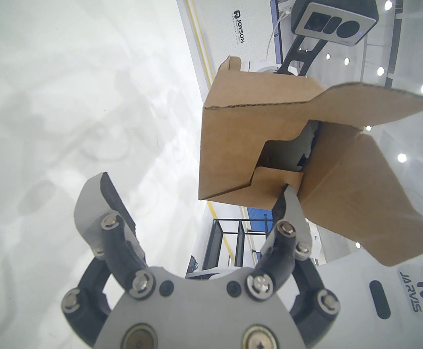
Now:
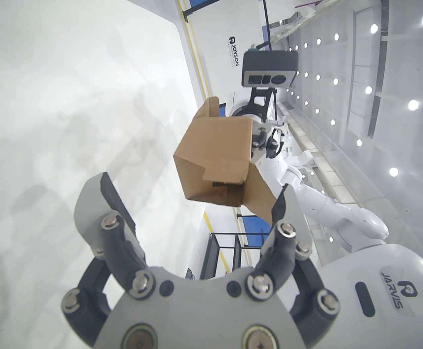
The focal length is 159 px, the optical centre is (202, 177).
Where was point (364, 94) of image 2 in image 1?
[375, 75]
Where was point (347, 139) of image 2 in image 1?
hidden
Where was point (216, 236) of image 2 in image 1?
[220, 221]
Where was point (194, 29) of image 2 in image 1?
[196, 4]
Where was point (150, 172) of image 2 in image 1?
[143, 161]
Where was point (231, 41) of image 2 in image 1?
[236, 16]
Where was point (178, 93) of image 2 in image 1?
[175, 69]
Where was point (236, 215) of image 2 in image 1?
hidden
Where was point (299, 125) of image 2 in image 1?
hidden
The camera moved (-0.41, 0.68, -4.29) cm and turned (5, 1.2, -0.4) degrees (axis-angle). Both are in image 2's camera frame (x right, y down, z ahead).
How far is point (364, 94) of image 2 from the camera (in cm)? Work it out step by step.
Same point in image 1: (375, 75)
Lens distortion: too large to triangulate
Estimated depth ≈ 353.6 cm
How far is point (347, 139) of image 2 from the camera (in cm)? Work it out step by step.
Same point in image 1: hidden, so can't triangulate
Estimated depth ≈ 437.9 cm
